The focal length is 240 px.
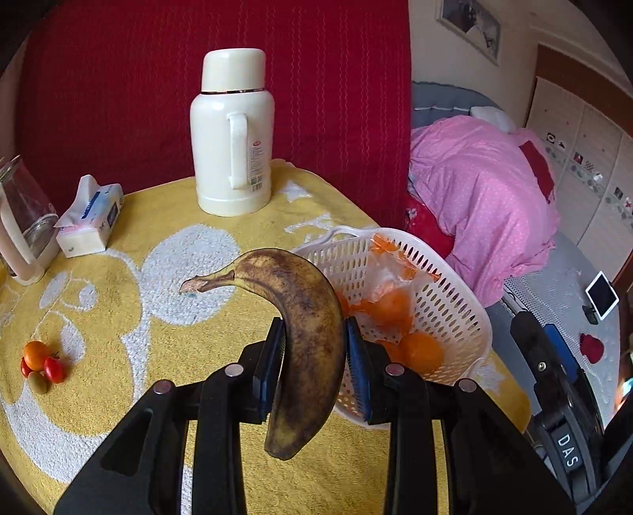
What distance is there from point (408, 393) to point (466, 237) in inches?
40.89

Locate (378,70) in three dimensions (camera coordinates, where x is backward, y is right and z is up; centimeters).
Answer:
(-77.7, 27.6, 81.4)

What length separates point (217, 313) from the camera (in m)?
0.23

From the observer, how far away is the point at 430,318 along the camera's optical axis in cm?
22.8

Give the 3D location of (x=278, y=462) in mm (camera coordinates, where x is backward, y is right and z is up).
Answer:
(-139, -27, -154)

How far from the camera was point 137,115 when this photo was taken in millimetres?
526

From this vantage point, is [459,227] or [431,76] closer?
[459,227]

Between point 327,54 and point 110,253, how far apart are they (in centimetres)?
94.4

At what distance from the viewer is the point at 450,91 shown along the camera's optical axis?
1165mm

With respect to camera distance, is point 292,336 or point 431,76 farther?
point 431,76

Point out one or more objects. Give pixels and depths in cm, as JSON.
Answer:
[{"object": "yellow-towelled bench", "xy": [158, 206], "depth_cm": 33.9}, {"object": "cream flask", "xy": [234, 135], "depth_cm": 23.7}, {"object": "plastic bag", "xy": [392, 269], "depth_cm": 21.4}, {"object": "brown-spotted banana", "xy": [305, 325], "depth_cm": 10.6}, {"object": "white basket", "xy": [447, 293], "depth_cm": 21.4}]

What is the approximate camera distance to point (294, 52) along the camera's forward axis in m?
0.63

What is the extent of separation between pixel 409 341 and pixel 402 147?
3.494ft

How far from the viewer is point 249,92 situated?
0.812 feet

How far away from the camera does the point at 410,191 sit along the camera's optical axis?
47.16 inches

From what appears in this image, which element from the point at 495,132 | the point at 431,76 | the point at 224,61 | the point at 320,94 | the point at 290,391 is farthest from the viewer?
the point at 431,76

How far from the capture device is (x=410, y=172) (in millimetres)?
1176
